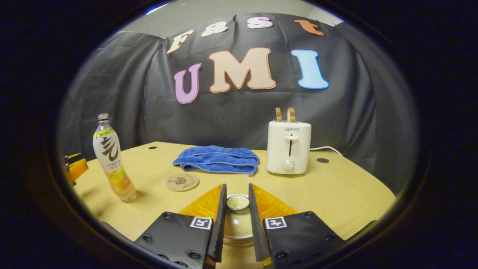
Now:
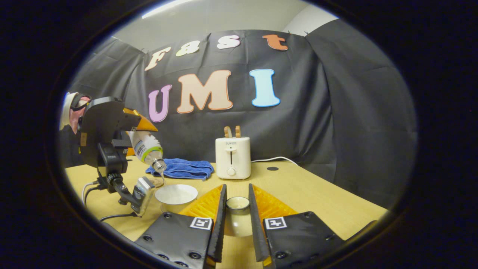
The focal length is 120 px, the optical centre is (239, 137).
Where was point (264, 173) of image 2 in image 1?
[316, 166]
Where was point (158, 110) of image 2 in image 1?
[186, 91]
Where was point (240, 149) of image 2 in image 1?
[302, 137]
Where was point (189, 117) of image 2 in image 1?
[224, 97]
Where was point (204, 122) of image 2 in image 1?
[242, 102]
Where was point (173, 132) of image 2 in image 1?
[204, 114]
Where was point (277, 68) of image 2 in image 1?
[319, 50]
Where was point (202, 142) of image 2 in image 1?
[239, 125]
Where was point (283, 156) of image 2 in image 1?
[330, 146]
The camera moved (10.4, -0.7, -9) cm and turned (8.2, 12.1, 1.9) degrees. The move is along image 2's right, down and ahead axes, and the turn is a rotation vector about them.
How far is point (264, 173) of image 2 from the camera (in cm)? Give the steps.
Match in image 1: (316, 166)
Lens distortion: too large to triangulate
Depth by eye ≈ 49.8 cm
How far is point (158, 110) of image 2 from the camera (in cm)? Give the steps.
Match in image 1: (186, 91)
Lens distortion: too large to triangulate
Depth by eye ≈ 73.4 cm
